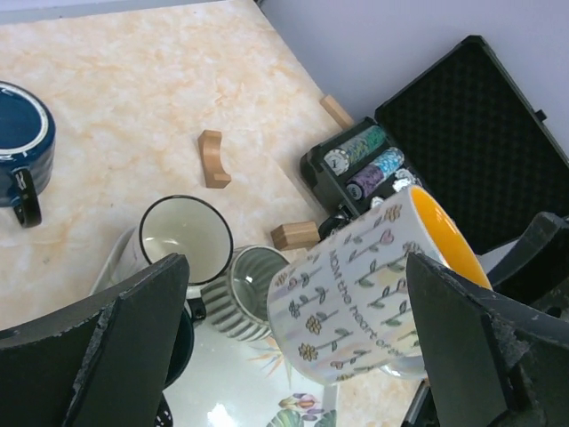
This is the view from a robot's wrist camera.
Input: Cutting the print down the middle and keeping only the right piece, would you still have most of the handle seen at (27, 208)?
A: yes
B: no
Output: B
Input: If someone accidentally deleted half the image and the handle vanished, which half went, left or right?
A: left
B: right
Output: A
